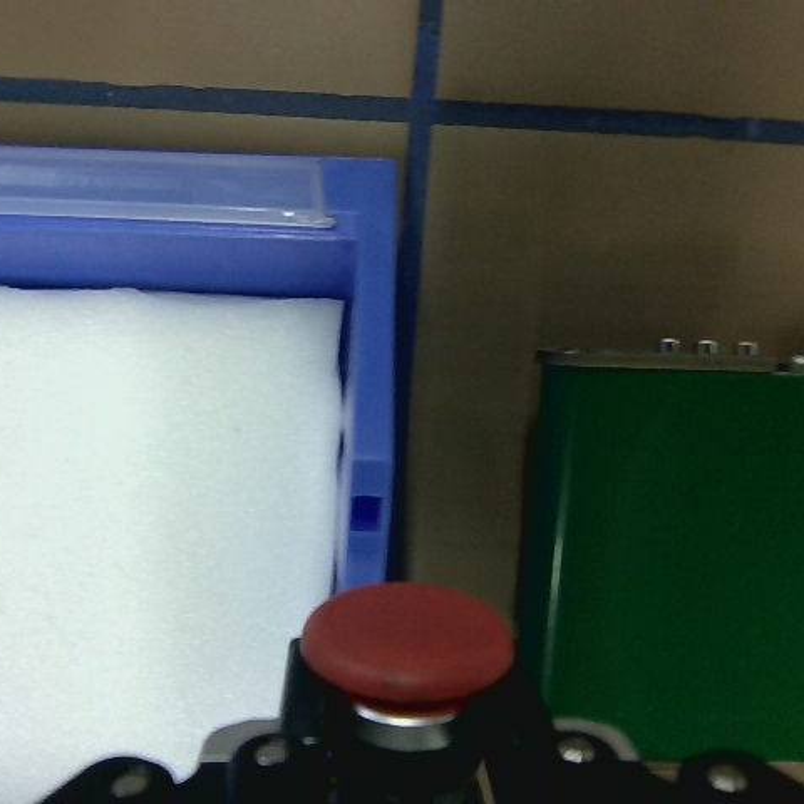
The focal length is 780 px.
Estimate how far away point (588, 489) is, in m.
0.283
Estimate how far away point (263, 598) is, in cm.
32.2
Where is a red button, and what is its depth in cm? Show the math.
Position in the image: (409, 645)
Endpoints: (300, 648), (513, 648)
Size in pixels = 513 − 300 = 213 px
Actual size ≈ 3.7 cm
Depth = focal length × actual size / size in pixels = 780 × 3.7 / 213 = 13.5 cm
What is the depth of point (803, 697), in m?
0.295
